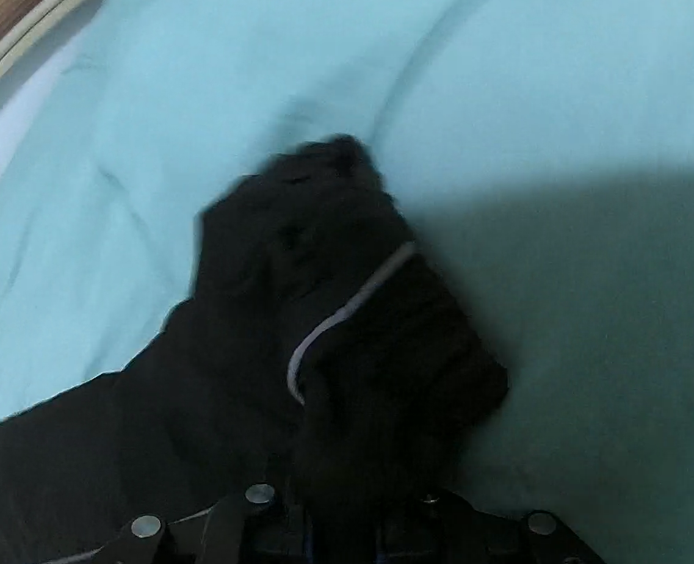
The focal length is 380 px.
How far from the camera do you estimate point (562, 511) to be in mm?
68

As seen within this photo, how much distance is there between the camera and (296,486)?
0.237 ft

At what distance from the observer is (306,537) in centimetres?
6.3

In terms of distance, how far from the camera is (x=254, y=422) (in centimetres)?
10.2

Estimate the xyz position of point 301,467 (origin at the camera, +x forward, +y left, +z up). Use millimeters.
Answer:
(72, 10, -39)

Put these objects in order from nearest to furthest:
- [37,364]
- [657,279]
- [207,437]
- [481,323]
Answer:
[657,279]
[481,323]
[207,437]
[37,364]

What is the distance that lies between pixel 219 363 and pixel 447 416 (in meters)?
0.07

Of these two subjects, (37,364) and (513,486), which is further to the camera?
(37,364)

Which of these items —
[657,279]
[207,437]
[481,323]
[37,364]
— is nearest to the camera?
[657,279]

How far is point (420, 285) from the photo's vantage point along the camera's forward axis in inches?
3.21

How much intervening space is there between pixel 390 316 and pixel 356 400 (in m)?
0.02

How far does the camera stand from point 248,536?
60 millimetres

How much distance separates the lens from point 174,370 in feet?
0.40

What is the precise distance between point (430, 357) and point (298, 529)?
0.04m

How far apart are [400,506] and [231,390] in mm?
62

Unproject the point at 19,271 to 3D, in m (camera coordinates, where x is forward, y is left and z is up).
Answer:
(0.266, 0.321, 0.023)

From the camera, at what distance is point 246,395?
0.10 metres

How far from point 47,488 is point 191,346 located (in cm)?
16.1

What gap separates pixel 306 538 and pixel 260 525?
10 millimetres

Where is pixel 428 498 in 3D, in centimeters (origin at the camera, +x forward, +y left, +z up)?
(7.0, -1.8, -4.6)

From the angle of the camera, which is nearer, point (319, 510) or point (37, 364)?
point (319, 510)

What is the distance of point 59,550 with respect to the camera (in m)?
0.12

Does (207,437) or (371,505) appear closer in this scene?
(371,505)
